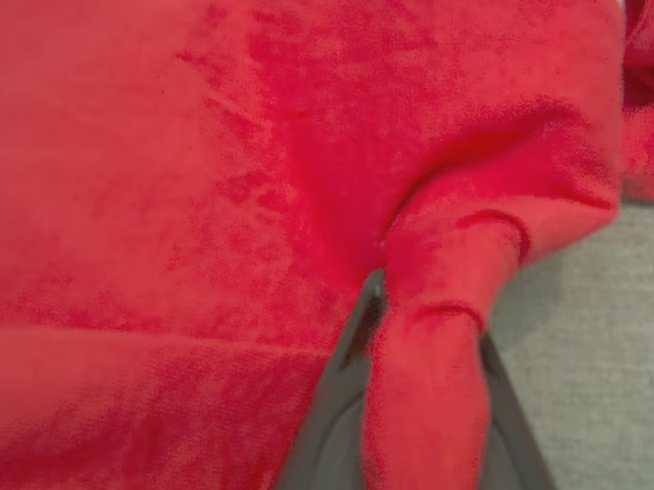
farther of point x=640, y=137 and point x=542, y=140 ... Point x=640, y=137.
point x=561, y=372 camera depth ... 11.2 cm.
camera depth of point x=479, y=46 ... 9.6 cm.
